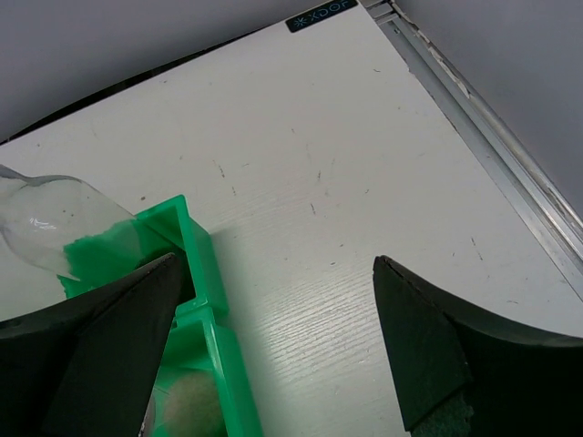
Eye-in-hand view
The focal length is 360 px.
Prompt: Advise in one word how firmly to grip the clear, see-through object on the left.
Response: Gently

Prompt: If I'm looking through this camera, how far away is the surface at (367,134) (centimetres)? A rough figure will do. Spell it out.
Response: Forty-four centimetres.

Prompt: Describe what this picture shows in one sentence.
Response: Two dark gripper fingers hover over a scuffed white tabletop, with green bins and a clear object on the left and a metal rail along the right edge.

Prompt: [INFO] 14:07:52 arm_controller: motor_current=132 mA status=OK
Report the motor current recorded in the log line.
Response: 132 mA

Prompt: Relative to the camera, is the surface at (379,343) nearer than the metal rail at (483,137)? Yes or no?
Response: Yes.

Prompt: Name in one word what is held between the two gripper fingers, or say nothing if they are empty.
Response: Nothing

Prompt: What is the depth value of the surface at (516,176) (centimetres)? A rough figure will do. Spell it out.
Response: Thirty-nine centimetres.

